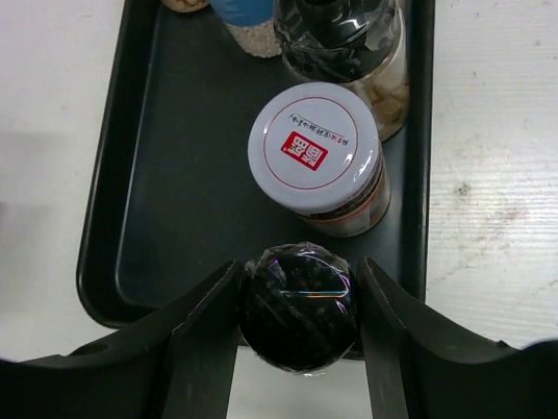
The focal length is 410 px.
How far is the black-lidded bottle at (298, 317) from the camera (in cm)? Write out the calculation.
Real size ≈ 4.1 cm
Edge pixels: (298, 244), (298, 373)
Apparent size = 373 - 244 = 129 px
Distance = focal length * real size / apparent size = 410 * 4.1 / 129 = 13.0 cm
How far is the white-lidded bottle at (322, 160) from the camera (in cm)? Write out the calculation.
Real size ≈ 5.9 cm
Edge pixels: (254, 177), (381, 147)
Apparent size = sqrt((381 - 254)^2 + (177 - 147)^2) = 130 px
Distance = focal length * real size / apparent size = 410 * 5.9 / 130 = 18.6 cm
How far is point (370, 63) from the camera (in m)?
0.189
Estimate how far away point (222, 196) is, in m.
0.300
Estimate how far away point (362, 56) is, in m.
0.183
